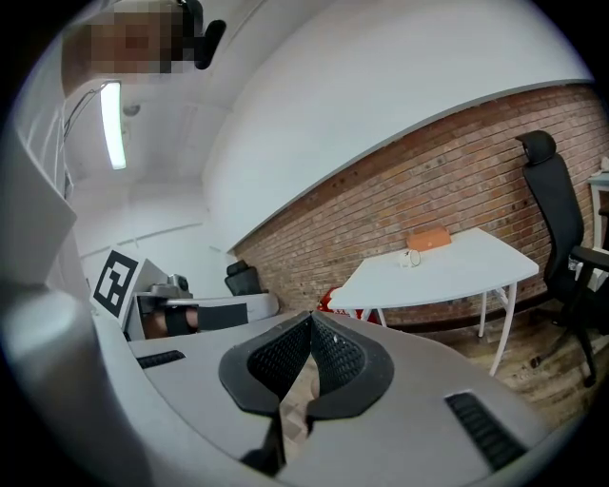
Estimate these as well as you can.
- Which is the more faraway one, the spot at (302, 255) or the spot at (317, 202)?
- The spot at (302, 255), by depth.
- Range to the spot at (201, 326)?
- Looks like 9 centimetres.
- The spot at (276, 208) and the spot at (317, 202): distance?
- I'd say 41 centimetres.
